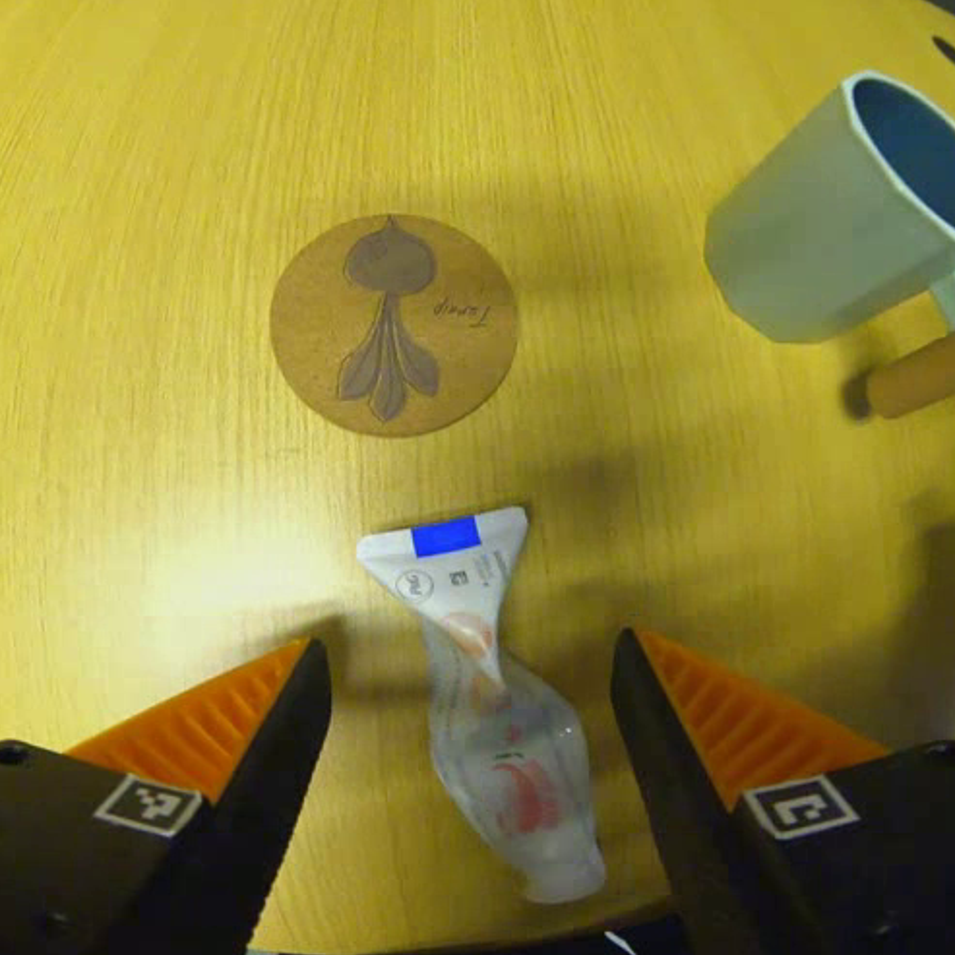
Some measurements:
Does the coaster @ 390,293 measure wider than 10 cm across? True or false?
False.
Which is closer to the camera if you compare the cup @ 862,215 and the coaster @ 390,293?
The cup.
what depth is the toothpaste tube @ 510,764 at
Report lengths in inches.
6 in.
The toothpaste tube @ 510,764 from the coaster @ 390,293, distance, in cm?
17 cm.
